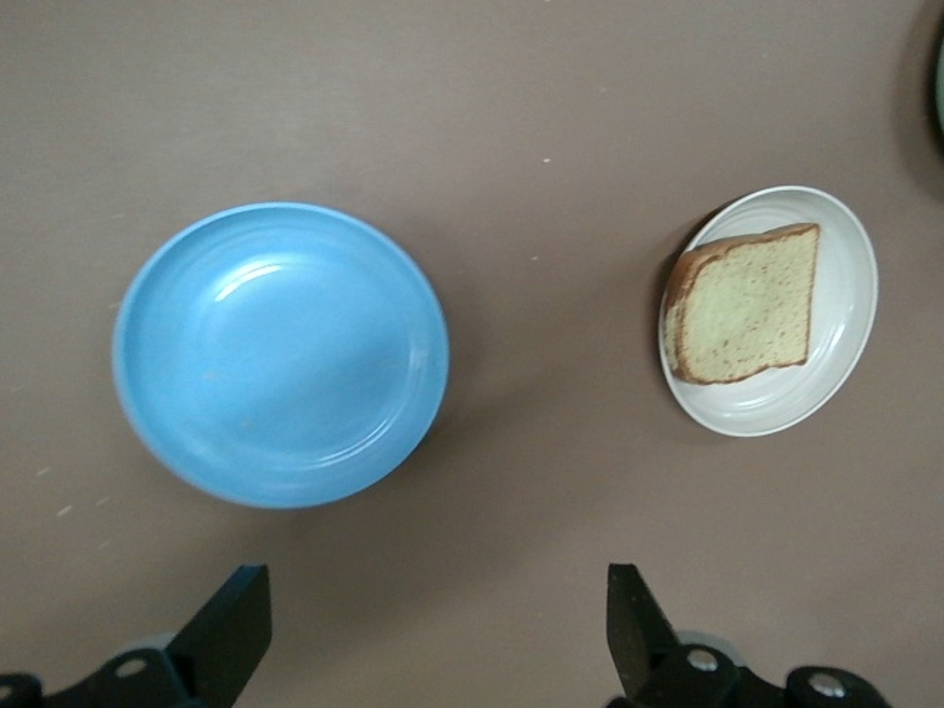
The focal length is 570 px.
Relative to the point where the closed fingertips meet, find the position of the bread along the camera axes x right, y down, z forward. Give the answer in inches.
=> [8.3, -4.1, 10.2]
